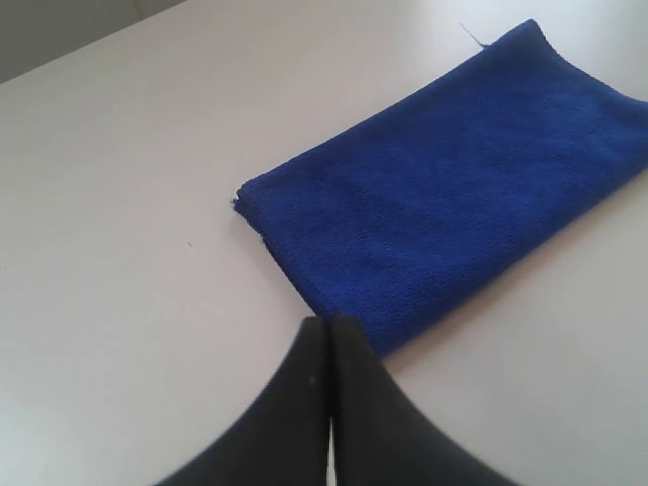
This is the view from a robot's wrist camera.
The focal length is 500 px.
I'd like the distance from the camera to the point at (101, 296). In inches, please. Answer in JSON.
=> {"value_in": 14.3}
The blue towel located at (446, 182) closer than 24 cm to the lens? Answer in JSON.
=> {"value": false}
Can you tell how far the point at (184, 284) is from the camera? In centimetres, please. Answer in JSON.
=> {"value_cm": 36.0}
